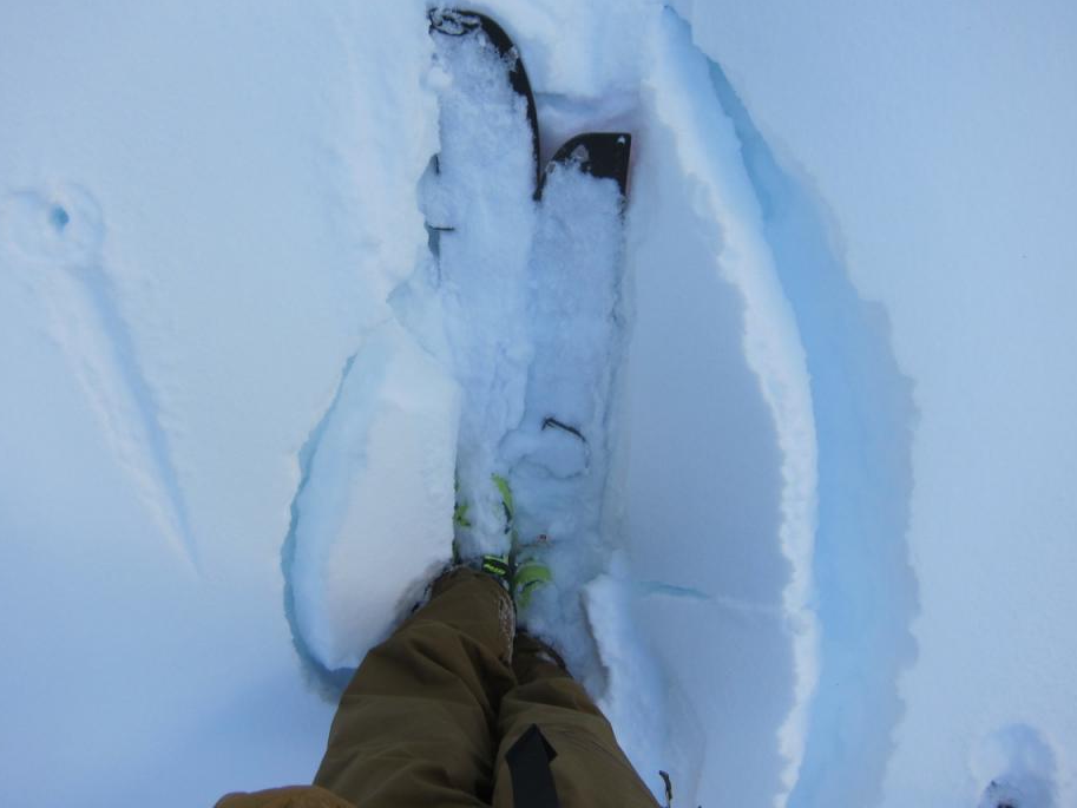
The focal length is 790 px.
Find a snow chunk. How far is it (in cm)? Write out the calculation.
Position in the image: (375, 500)
Endpoints: (334, 669), (411, 339)
Apparent size = sqrt((411 - 334)^2 + (669 - 339)^2) = 339 px
True size: about 48.0 cm
Depth = focal length * true size / apparent size = 790 * 48.0 / 339 = 111.9 cm
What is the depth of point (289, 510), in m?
1.086
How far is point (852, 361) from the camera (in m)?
1.057
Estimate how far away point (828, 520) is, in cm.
110.5
